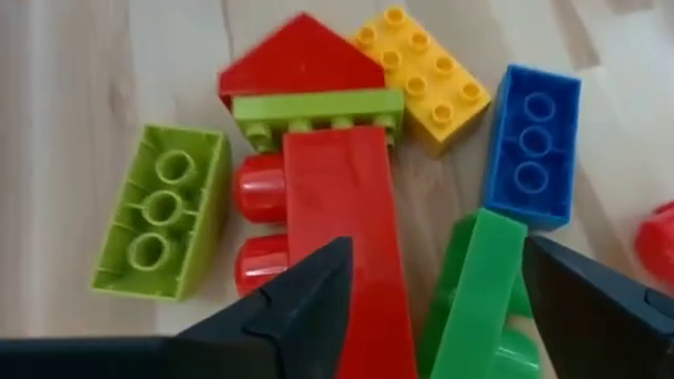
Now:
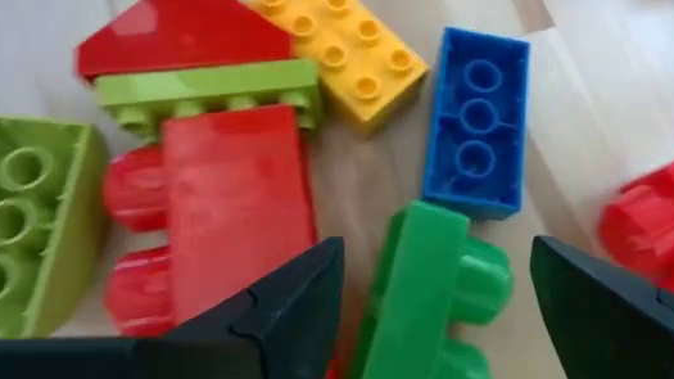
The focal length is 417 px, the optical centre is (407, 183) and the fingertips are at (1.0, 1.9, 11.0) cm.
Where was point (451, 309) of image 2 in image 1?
[509, 304]
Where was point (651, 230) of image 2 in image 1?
out of view
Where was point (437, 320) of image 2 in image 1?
[496, 313]
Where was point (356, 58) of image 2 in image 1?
[434, 88]
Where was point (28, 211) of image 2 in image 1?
[178, 200]
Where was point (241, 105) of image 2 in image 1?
[342, 125]
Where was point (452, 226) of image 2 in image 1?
[512, 232]
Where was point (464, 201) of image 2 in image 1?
[520, 211]
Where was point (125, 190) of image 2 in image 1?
[248, 188]
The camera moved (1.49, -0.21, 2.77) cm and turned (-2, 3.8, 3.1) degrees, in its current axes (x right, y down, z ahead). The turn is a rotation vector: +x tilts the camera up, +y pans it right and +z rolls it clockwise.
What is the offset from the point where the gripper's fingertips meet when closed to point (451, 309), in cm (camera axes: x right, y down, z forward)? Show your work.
Match in image 1: (509, 304)
Lens distortion: small
Corrected for the turn = (509, 304) rotated by (2, -3.8, -3.1) degrees = (485, 282)
Parallax in x = 485 - 451 = 34 px
Pixels from centre = 485 - 407 = 78 px
Depth = (focal length * move right - pixels from centre * move ahead) / parallax = (417 * 1.49 - 78 * 2.77) / 34 = (621.33 - 216.06) / 34 = 405.27 / 34 = 11.9 cm
Right of the camera = (x - centre x) * depth / focal length = (451 - 407) * 11.9 / 417 = 1.3 cm
Down from the camera = (y - centre y) * depth / focal length = (309 - 183) * 11.9 / 417 = 3.6 cm
Offset = (right, down, depth) - fingertips = (1.3, 3.6, 11.9) - (1.0, 1.9, 11.0) = (0.3, 1.7, 0.9) cm
Would closing now pinch that exact spot? no
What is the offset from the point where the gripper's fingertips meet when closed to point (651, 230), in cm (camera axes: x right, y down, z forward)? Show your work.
Match in image 1: out of view, so can't triangulate
Estimated depth: about 13.2 cm
Right of the camera = (x - centre x) * depth / focal length = (651 - 407) * 13.2 / 417 = 7.7 cm
Down from the camera = (y - centre y) * depth / focal length = (230 - 183) * 13.2 / 417 = 1.5 cm
Offset = (right, down, depth) - fingertips = (7.7, 1.5, 13.2) - (1.0, 1.9, 11.0) = (6.7, -0.4, 2.2) cm
Would closing now pinch that exact spot? no
